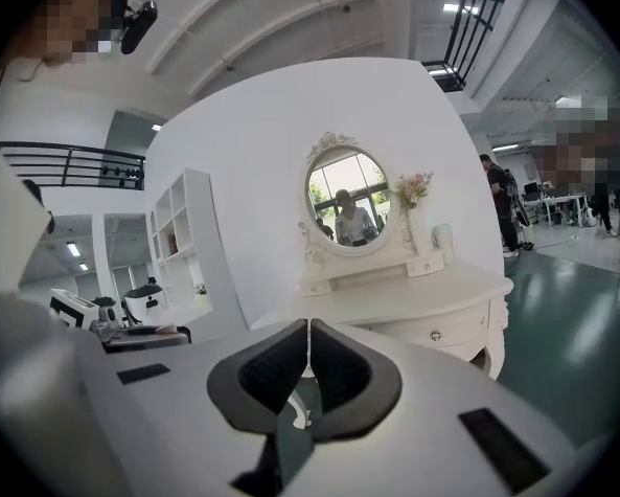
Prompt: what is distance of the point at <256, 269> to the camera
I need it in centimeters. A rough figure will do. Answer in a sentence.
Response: In camera coordinates, the point at <256, 269> has a depth of 111 cm.

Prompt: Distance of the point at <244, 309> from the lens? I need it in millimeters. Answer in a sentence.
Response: Relative to the camera, the point at <244, 309> sits at a depth of 1235 mm.

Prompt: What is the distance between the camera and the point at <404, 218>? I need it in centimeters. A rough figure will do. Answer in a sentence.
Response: Along the camera's viewing axis, the point at <404, 218> is 72 cm out.

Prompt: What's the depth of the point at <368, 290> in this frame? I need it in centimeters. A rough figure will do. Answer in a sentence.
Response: From the viewpoint of this photo, the point at <368, 290> is 68 cm away.

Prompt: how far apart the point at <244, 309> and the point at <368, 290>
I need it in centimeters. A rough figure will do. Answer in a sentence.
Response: A string stretched from the point at <244, 309> to the point at <368, 290> would measure 104 cm.

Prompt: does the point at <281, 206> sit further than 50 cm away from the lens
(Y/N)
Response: Y.

